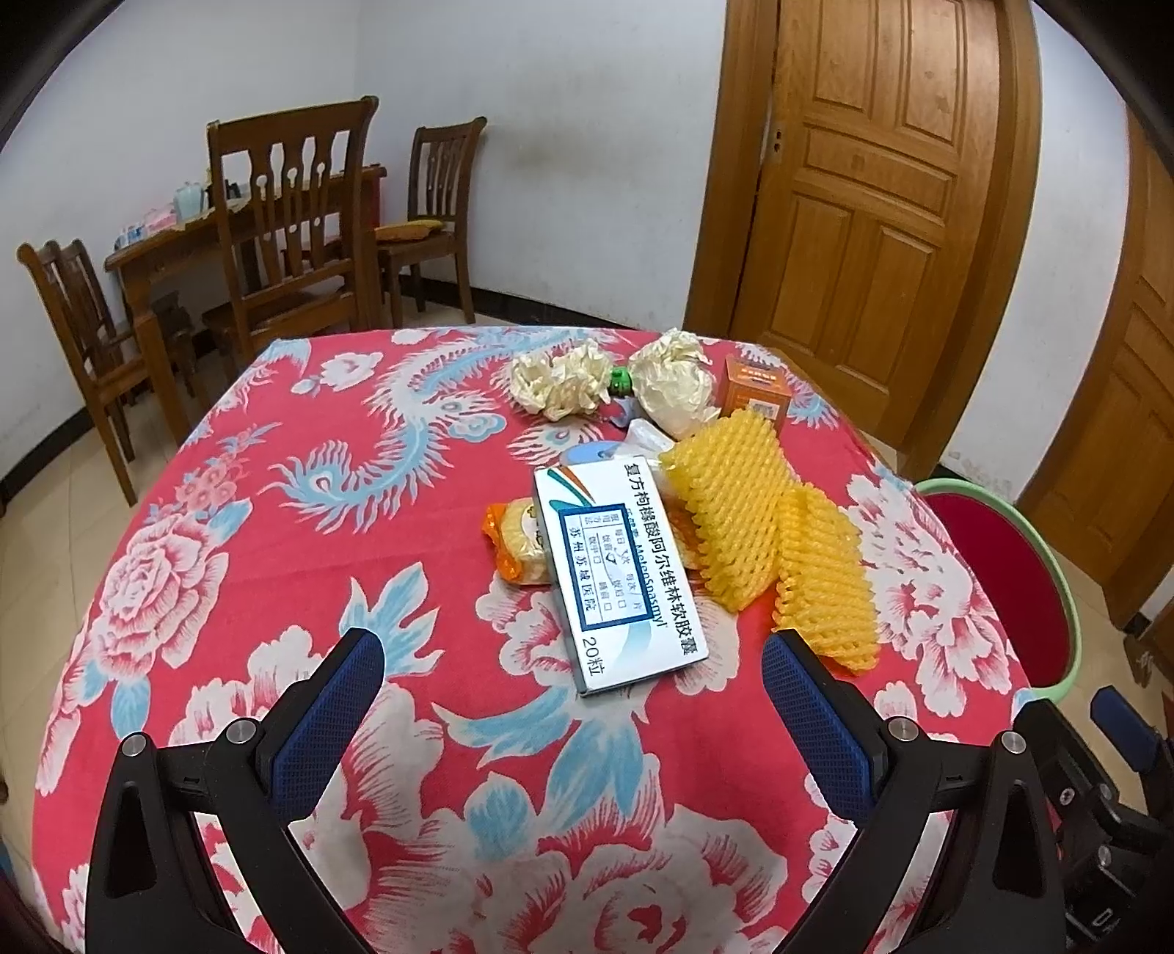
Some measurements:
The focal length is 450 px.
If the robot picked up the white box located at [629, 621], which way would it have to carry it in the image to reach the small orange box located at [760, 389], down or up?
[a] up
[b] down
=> a
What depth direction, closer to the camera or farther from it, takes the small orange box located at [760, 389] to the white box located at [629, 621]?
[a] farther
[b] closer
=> b
